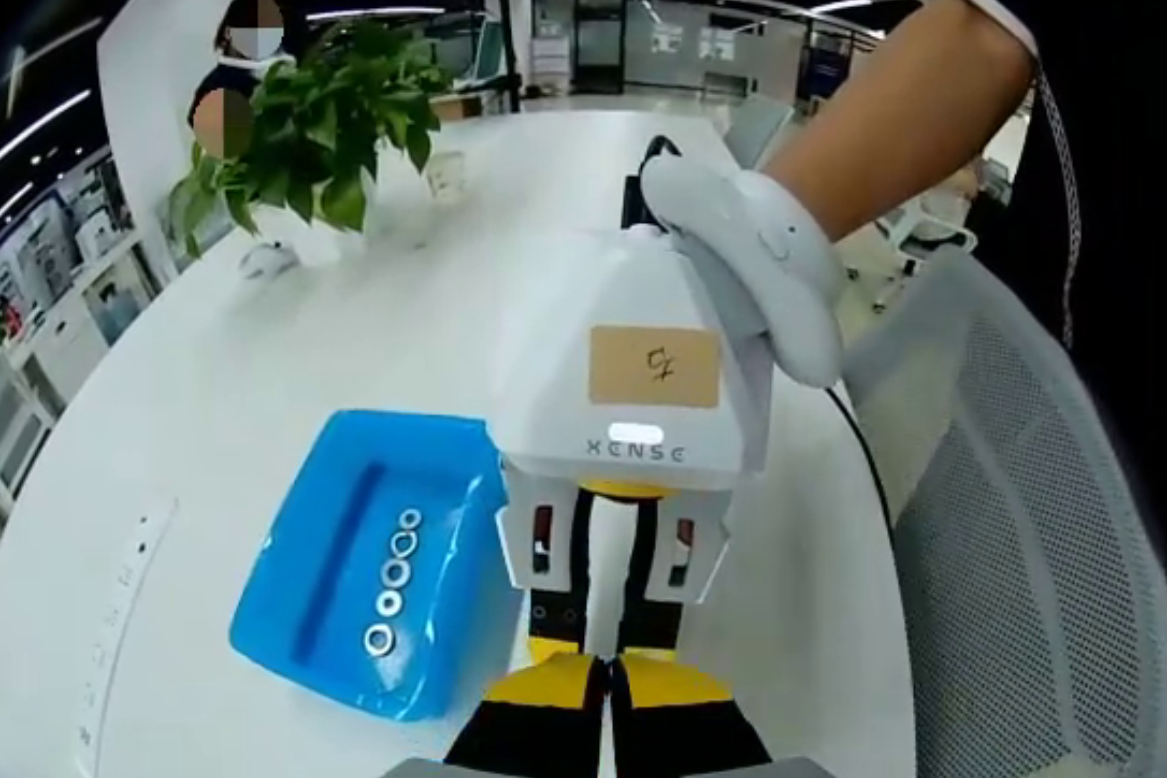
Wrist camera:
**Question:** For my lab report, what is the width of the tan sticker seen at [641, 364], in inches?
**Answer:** Around 0.6 in across.

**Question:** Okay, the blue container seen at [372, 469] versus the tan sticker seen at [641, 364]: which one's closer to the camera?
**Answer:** The tan sticker, by the look of it.

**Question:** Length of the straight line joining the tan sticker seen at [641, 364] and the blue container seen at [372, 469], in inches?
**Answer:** About 10.3 in, straight-line.

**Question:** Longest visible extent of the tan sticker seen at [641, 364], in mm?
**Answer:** That's around 25 mm.

